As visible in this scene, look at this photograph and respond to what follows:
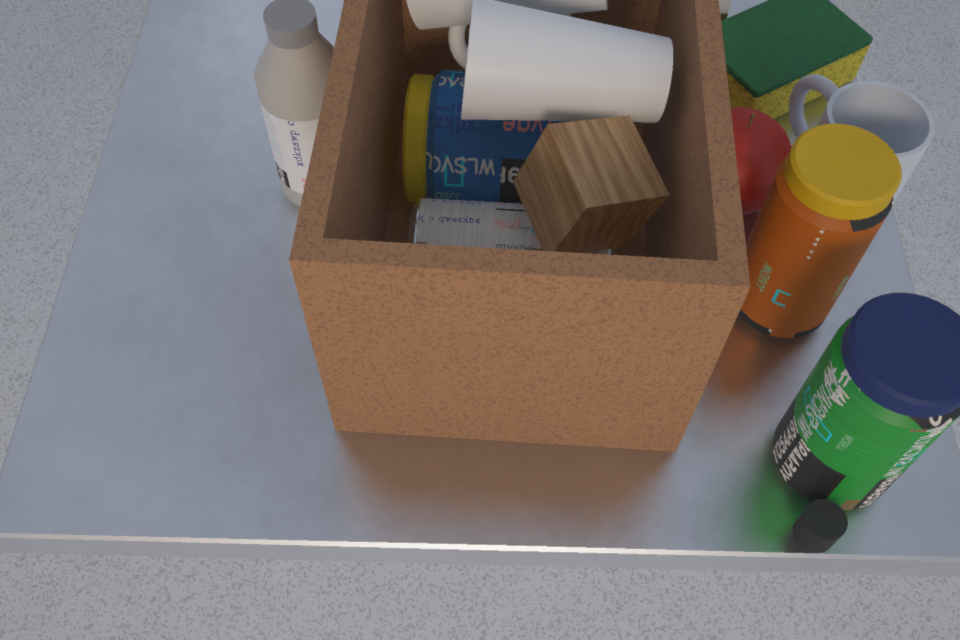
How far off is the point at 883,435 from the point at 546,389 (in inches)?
6.49

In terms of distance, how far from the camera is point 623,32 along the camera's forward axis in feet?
1.668

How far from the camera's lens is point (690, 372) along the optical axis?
468 millimetres

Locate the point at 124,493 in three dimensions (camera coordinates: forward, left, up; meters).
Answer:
(0.529, 0.201, -0.098)

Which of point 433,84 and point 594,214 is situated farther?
point 433,84

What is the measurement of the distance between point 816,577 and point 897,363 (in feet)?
2.930

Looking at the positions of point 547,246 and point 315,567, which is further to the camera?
point 315,567

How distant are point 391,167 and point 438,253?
242 mm

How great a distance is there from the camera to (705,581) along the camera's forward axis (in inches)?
48.19

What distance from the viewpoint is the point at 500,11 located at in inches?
19.61

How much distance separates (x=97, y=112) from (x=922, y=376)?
1564 mm

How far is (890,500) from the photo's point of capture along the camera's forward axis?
0.532 m

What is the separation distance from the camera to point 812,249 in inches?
20.04

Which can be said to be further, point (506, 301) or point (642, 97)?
point (642, 97)

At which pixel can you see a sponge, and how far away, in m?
(789, 51), 0.671 m

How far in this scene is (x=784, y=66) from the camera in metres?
0.662

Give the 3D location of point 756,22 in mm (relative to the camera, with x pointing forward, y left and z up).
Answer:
(687, -202, 218)

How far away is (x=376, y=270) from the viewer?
16.17 inches
